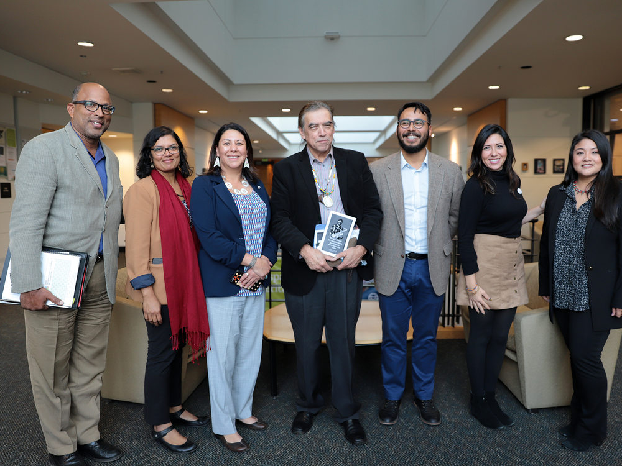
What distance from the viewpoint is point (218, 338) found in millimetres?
2402

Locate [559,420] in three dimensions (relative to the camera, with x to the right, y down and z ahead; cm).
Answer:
(157, 119, 267)

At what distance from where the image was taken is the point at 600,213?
2222 mm

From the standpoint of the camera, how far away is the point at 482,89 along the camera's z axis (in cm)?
825

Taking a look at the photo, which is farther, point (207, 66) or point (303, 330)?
point (207, 66)

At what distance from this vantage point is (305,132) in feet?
7.92

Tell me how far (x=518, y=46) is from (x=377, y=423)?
17.3ft

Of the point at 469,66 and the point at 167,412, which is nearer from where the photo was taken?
the point at 167,412

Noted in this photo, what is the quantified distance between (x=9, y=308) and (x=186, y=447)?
4.68 m

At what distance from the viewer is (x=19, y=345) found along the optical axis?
14.2 ft

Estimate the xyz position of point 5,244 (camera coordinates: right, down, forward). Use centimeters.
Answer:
(-500, 19, 721)

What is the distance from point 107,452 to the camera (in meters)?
2.37

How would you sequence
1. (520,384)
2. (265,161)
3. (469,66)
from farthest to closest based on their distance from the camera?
(265,161) → (469,66) → (520,384)

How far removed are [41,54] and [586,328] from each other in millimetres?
7141

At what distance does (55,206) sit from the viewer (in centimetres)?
212

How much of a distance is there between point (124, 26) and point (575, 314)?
5382 millimetres

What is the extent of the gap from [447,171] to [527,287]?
4.97ft

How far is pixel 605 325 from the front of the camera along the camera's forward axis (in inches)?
88.3

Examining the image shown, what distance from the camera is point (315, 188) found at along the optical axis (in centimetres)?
243

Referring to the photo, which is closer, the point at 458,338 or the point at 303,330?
the point at 303,330

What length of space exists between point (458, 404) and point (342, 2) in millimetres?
8318

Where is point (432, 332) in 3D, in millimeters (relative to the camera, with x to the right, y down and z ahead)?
(767, 625, 2680)

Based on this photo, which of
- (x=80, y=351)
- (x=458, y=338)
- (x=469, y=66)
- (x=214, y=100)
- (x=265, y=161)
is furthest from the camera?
(x=265, y=161)
